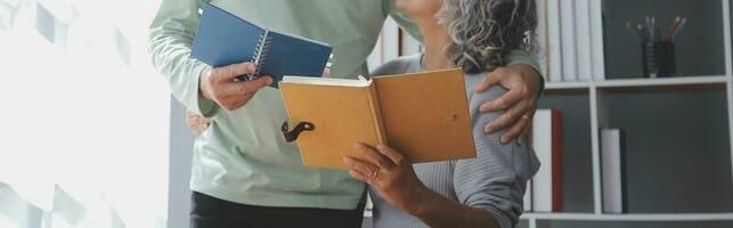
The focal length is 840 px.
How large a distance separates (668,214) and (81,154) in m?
1.52

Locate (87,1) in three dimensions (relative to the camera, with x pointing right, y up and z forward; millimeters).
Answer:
(-637, 256, 1905)

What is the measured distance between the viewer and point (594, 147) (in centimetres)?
232

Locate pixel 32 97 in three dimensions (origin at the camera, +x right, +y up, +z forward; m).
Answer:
(-0.68, 0.03, 1.71)

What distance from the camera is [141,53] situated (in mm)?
2096

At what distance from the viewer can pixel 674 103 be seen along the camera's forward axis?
2699 millimetres

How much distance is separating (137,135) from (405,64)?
0.75 metres

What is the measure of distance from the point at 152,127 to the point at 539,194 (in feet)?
3.55

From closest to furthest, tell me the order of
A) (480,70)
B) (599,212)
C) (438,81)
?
(438,81)
(480,70)
(599,212)

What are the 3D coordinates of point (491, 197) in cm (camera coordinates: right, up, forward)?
(21, -14, 140)

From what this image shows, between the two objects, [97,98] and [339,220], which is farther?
[97,98]

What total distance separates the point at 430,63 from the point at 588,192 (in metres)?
1.25

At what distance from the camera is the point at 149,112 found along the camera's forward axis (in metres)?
2.18

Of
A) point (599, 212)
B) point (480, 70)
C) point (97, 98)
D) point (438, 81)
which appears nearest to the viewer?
point (438, 81)

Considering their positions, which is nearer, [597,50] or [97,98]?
[97,98]

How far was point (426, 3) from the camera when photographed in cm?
163

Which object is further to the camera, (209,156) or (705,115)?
(705,115)

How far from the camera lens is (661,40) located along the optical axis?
2445 millimetres

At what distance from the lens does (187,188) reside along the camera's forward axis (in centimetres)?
247

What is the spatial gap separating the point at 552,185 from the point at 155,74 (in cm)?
113

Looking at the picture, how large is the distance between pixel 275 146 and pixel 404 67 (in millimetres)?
372

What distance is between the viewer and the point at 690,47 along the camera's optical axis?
8.80 ft

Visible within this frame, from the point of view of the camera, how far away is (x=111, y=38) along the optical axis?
1.98 m
